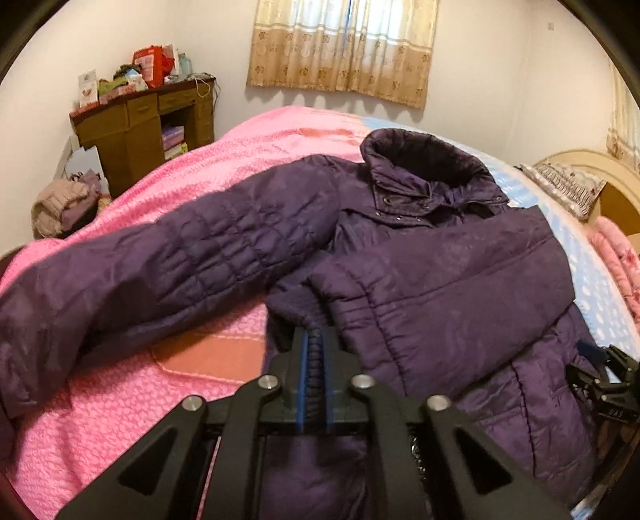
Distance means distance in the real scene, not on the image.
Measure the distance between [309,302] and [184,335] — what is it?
9.5cm

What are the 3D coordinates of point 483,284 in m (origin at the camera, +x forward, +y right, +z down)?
(0.147, 0.124, 0.009)

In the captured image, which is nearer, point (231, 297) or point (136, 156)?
point (231, 297)

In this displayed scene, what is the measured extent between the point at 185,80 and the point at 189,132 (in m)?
0.460

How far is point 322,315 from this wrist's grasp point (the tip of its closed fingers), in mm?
13

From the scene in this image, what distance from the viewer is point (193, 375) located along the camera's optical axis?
13.7cm

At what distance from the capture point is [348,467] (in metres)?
0.091

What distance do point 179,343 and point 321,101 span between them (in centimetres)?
212.5

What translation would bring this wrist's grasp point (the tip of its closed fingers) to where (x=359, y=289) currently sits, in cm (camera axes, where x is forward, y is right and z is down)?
(0.5, 2.6, -2.5)

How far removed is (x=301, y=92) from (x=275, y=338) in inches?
84.09

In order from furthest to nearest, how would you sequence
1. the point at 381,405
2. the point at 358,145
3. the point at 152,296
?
1. the point at 358,145
2. the point at 152,296
3. the point at 381,405

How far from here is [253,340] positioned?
16.2cm

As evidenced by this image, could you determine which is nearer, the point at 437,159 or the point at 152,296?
the point at 152,296

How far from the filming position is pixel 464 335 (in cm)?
12.0

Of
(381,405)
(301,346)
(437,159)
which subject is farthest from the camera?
(437,159)

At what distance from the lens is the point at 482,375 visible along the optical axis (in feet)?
0.375

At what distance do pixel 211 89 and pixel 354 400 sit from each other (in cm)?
232.9

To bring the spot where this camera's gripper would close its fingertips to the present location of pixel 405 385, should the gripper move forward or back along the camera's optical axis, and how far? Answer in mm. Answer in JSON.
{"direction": "back", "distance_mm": 25}

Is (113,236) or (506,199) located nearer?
(113,236)

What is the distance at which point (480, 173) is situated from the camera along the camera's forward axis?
31.5 cm

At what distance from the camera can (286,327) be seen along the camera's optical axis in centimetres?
14.7

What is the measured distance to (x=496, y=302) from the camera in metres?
0.137

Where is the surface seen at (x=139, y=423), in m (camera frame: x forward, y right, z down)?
(0.103, -0.111, 0.096)

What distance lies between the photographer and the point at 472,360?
0.113 meters

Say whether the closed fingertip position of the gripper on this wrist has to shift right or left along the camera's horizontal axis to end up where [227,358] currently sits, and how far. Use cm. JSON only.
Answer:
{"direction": "left", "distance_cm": 5.7}

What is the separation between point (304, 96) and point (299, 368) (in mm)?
2171

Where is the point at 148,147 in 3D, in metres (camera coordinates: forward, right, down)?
(1.082, -0.987, -0.748)
